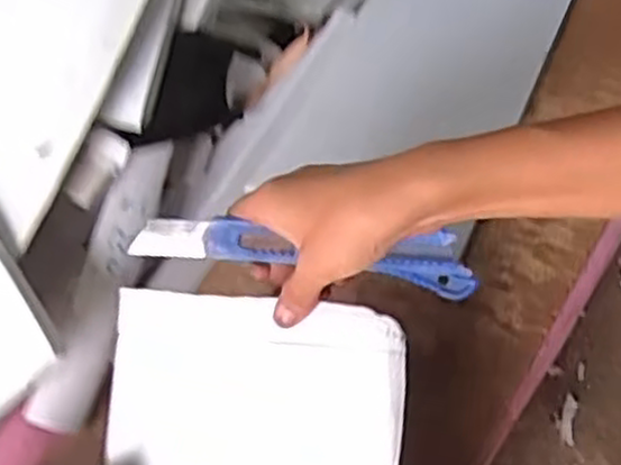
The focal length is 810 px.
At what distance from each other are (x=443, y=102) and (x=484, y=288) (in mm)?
140

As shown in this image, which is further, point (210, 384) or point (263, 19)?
point (263, 19)

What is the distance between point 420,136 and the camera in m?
0.57

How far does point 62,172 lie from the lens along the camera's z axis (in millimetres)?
511

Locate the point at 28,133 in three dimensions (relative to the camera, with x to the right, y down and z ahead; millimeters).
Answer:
(-159, -60, 511)

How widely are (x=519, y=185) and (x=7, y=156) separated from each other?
1.040ft

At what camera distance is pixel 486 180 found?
33.4 cm

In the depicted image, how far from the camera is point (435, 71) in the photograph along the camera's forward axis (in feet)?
1.89

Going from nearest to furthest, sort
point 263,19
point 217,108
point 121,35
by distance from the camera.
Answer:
point 121,35
point 217,108
point 263,19

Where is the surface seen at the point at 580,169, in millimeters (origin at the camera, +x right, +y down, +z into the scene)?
(113, -26, 323)

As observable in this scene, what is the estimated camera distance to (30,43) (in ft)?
1.67

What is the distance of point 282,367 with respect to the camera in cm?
42.6

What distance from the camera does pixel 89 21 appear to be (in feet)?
1.63

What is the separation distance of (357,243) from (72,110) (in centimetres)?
22.6

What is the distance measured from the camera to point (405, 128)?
569 mm

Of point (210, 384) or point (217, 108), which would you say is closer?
point (210, 384)

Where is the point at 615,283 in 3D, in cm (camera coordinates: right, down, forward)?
(23.4, 4.1, 59.4)

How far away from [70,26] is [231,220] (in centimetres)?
17.5

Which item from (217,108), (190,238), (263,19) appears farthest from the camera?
(263,19)

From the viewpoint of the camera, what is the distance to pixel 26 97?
1.680 feet

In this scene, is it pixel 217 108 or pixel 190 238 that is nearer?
pixel 190 238

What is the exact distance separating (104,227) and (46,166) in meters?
0.05

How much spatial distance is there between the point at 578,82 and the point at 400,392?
286 millimetres
